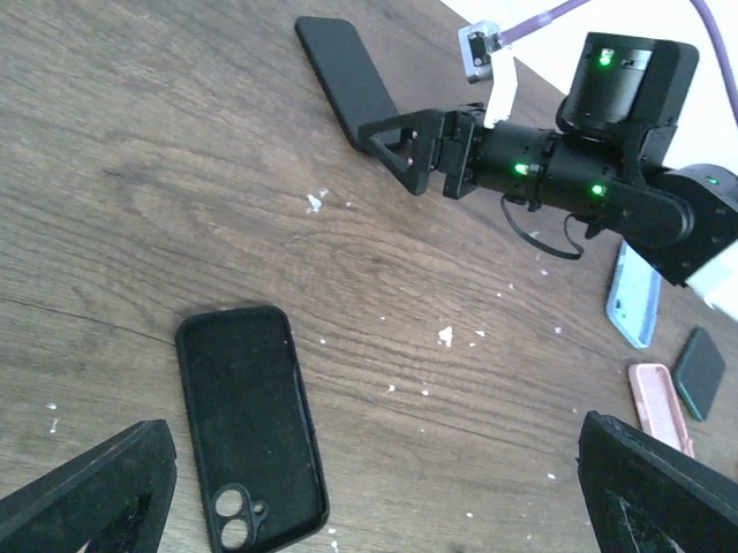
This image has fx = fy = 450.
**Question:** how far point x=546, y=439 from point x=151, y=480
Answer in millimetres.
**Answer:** It comes to 419 mm.

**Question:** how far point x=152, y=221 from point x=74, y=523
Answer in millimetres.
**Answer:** It comes to 270 mm.

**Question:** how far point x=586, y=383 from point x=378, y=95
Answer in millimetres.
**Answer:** It comes to 375 mm.

